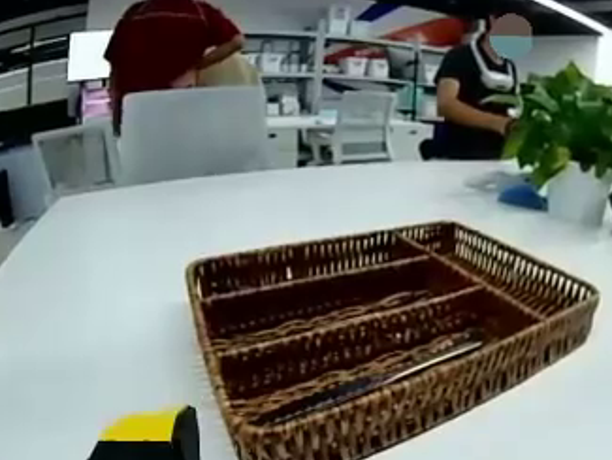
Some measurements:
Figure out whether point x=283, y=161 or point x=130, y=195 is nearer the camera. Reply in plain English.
Point x=130, y=195 is closest.

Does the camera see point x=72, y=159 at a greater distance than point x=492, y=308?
Yes.

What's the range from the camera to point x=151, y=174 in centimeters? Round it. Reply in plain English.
I'd say 108 cm.

